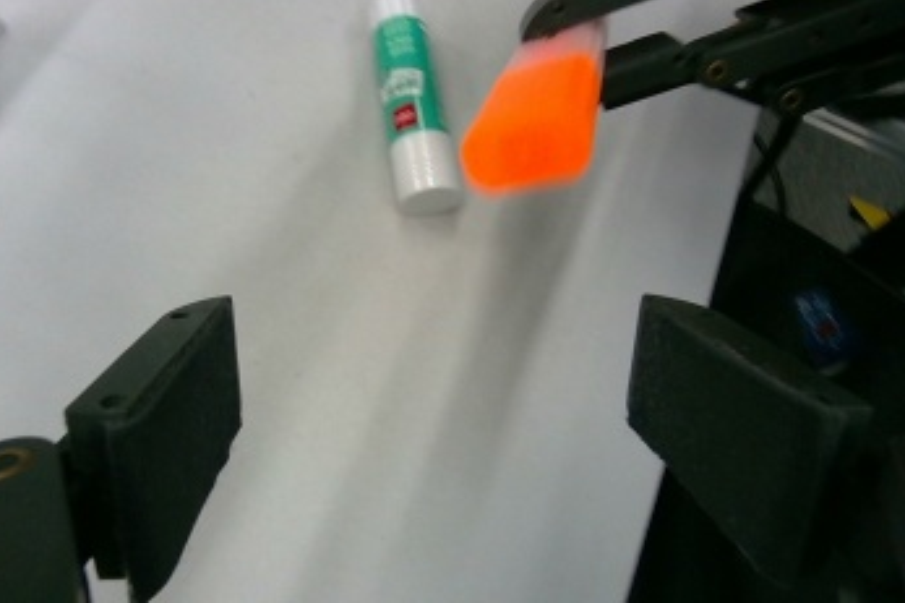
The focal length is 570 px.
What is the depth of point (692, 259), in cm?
25.0
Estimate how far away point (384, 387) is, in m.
0.22
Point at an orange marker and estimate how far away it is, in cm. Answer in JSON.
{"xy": [528, 147], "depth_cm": 13.8}
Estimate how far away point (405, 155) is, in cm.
22.4
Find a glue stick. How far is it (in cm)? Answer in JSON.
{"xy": [423, 152], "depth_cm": 22.1}
